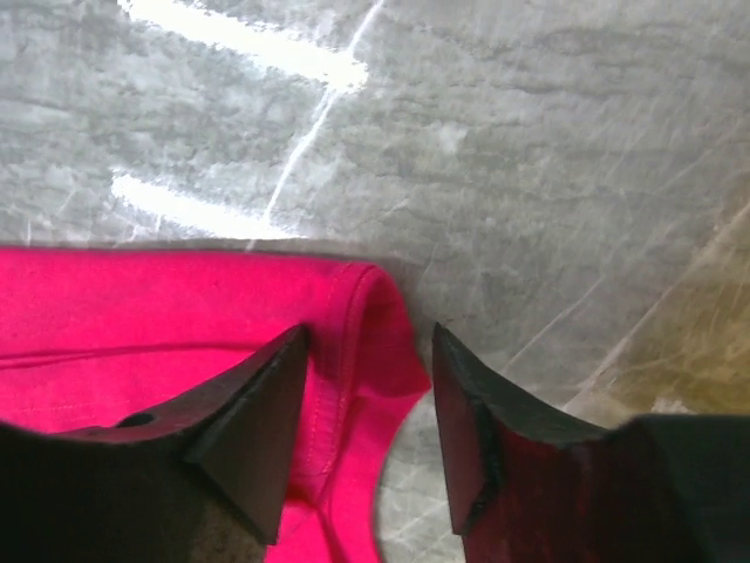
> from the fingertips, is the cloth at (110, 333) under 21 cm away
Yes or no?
yes
